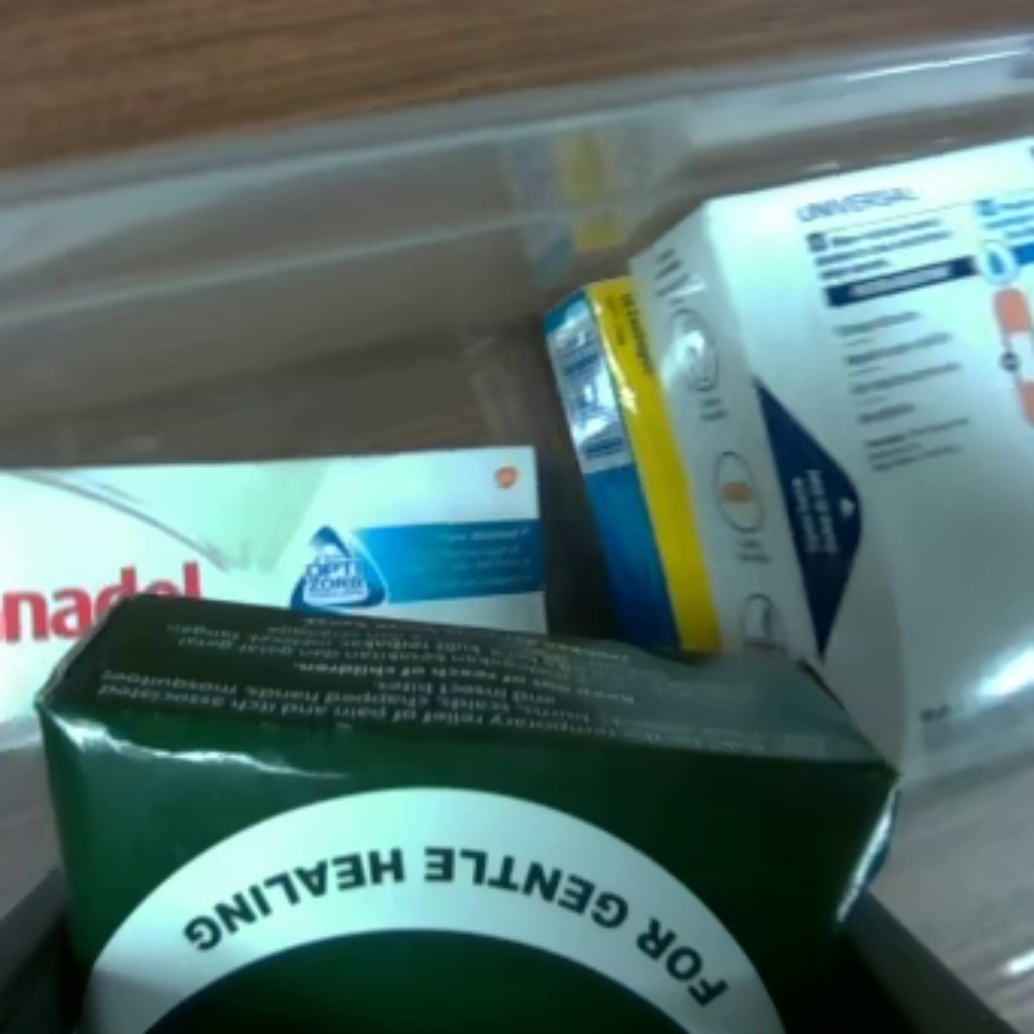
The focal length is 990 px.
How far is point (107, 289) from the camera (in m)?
0.20
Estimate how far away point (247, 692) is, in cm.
7.1
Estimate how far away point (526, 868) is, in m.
0.07
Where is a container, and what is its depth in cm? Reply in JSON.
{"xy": [262, 298], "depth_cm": 21.1}
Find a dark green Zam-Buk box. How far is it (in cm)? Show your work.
Pixel: (471, 859)
Edges: (65, 844), (880, 844)
Size in the image = 880 - 65 = 815 px
Actual size: about 5.7 cm
Depth = focal length * actual size / size in the image = 990 * 5.7 / 815 = 6.9 cm
